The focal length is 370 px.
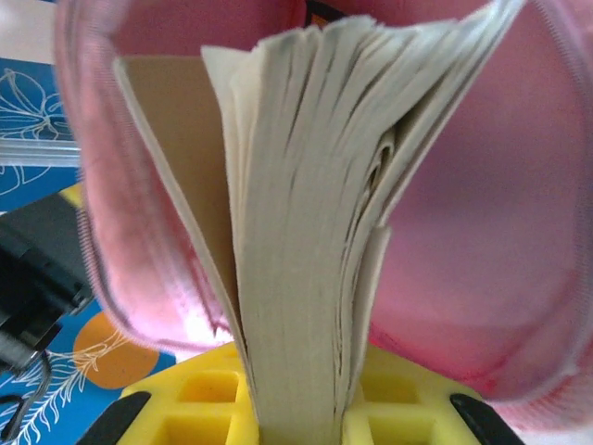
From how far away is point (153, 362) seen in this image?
0.754 metres

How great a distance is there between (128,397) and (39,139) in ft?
2.883

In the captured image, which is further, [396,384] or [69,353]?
[69,353]

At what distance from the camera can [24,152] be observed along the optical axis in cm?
75.0

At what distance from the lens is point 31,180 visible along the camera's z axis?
756 mm

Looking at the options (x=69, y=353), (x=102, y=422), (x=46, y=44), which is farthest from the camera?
(x=69, y=353)

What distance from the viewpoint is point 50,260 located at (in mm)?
190

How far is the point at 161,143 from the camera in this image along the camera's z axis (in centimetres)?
6.1

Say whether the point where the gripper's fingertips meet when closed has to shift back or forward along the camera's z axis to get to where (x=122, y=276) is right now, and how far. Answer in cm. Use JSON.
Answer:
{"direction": "forward", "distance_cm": 6.1}

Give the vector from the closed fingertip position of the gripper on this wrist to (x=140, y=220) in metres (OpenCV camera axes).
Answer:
(-0.063, -0.035, 0.052)

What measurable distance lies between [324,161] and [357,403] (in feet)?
0.133

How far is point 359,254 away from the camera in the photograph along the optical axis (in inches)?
2.31

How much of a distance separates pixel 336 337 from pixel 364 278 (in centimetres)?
1.1

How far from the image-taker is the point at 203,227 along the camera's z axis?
59 millimetres

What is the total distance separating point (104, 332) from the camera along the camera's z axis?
2.411ft

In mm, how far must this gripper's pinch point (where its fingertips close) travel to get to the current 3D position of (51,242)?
161

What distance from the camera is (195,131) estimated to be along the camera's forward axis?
0.220 ft

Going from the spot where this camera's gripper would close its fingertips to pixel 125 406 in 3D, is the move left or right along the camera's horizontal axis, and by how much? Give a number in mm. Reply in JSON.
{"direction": "left", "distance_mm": 29}

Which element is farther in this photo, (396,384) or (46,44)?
(46,44)

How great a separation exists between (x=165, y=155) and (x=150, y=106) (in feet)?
0.034

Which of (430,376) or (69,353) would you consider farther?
(69,353)

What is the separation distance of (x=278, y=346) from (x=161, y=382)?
0.98 inches

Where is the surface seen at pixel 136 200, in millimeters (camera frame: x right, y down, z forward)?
(-62, -9, 143)

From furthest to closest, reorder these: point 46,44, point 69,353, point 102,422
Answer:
point 69,353, point 46,44, point 102,422

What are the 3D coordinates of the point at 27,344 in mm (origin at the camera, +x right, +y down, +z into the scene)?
(-132, 60, 178)

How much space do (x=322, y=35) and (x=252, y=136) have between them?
0.016m

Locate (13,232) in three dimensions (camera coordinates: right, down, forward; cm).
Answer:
(-14.4, 0.5, 18.4)
